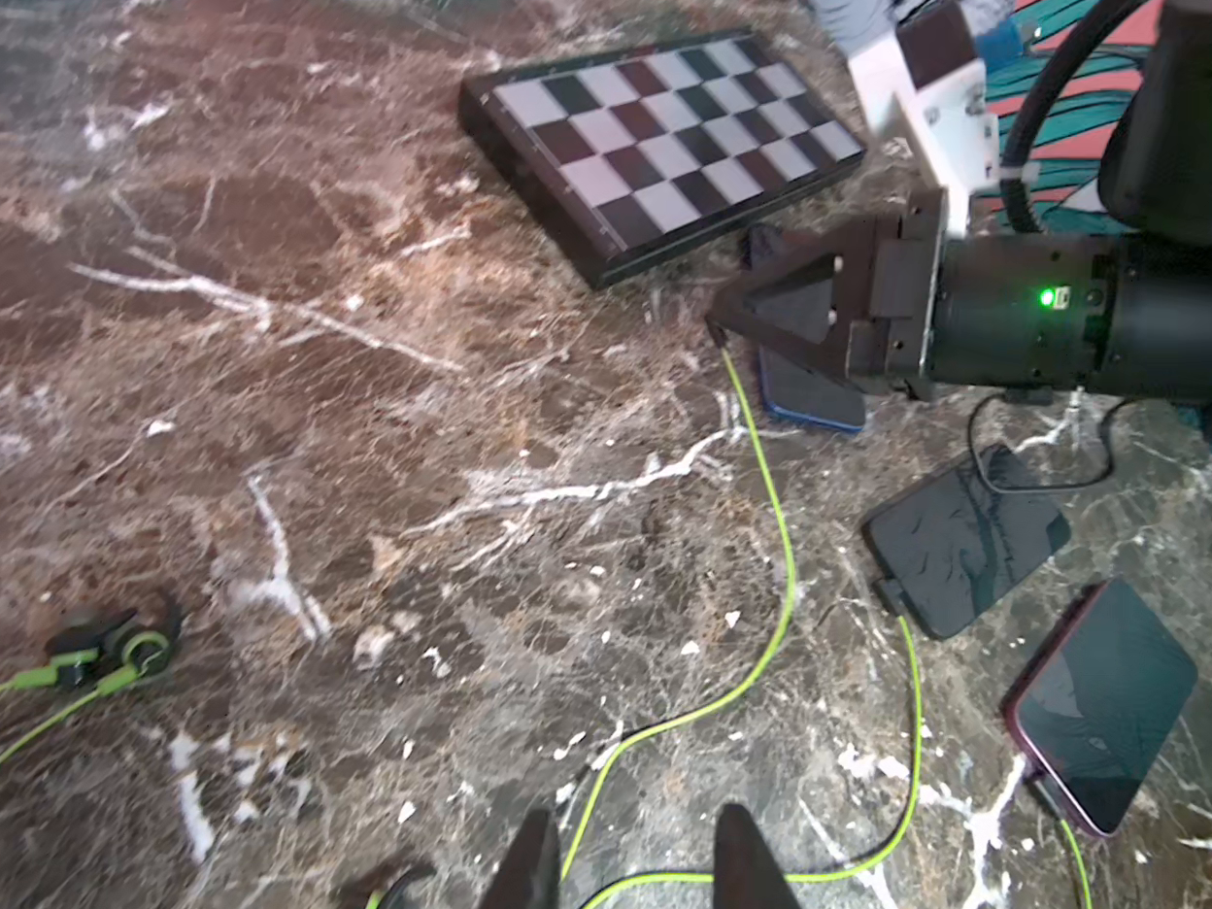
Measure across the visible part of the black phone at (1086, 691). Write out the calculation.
Real size: about 8.3 cm
Edge pixels: (1037, 657), (1162, 744)
Apparent size = sqrt((1162 - 1037)^2 + (744 - 657)^2) = 152 px
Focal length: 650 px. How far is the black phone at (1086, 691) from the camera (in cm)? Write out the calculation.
Depth = focal length * real size / apparent size = 650 * 8.3 / 152 = 35.5 cm
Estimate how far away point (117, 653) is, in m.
0.220
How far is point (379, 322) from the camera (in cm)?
32.4
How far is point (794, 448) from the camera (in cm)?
38.1
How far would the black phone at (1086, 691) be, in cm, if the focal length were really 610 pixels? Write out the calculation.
Depth = focal length * real size / apparent size = 610 * 8.3 / 152 = 33.3 cm
